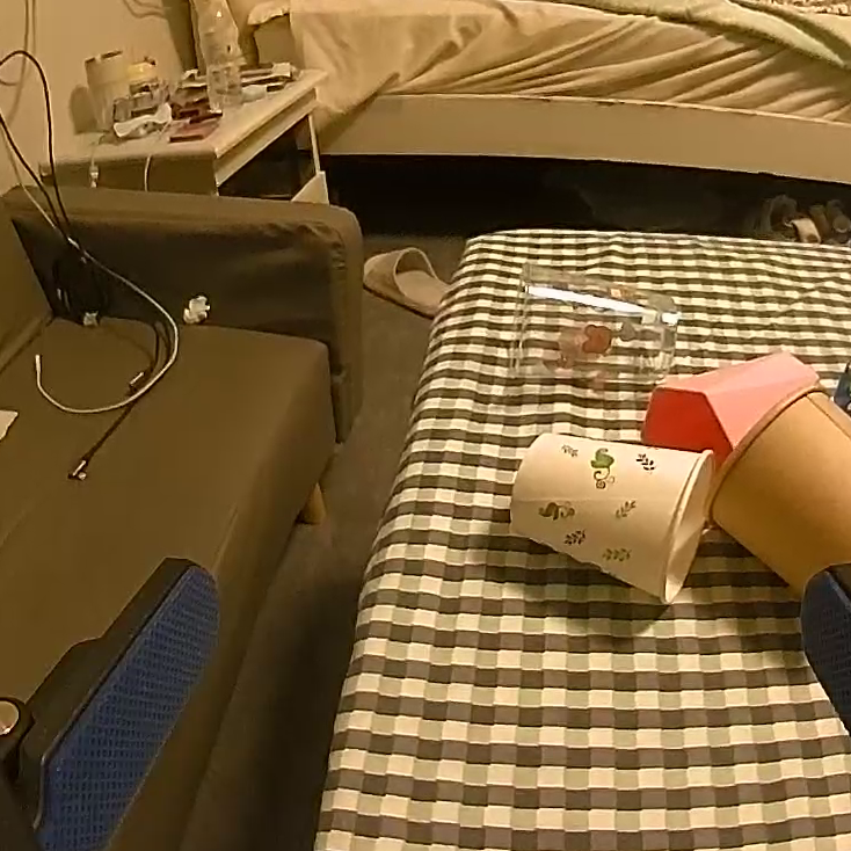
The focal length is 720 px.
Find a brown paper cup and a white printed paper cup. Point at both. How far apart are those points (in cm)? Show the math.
Brown paper cup: pixel (808, 489), depth ≈ 29.1 cm
White printed paper cup: pixel (627, 510), depth ≈ 29.8 cm
Offset across the image ≈ 8.1 cm
Depth offset = 29.8 - 29.1 = 0.7 cm
Straight-line distance = √(offset across the image² + depth offset²) = √(8.1² + 0.7²) = 8.1 cm
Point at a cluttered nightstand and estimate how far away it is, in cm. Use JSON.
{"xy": [260, 148], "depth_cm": 120.1}
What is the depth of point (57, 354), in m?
0.837
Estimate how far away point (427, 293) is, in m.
1.494
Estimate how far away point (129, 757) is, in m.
0.075
